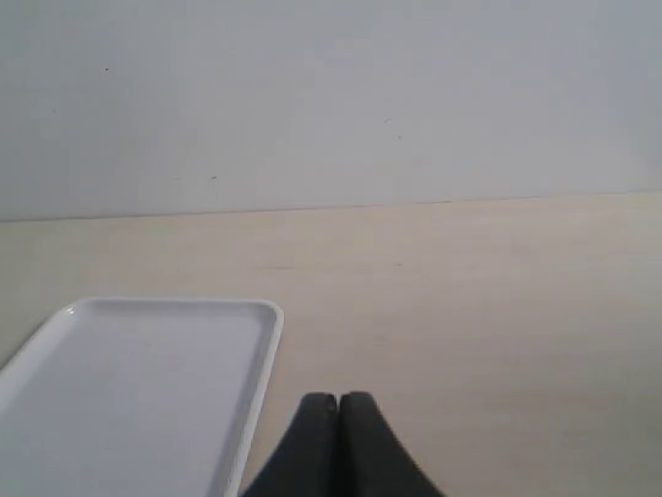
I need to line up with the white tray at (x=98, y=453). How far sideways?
14.5 cm left.
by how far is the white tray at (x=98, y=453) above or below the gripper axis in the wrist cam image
Nudge it 16.5 cm down.
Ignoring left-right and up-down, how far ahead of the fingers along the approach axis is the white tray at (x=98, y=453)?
21.6 cm ahead.
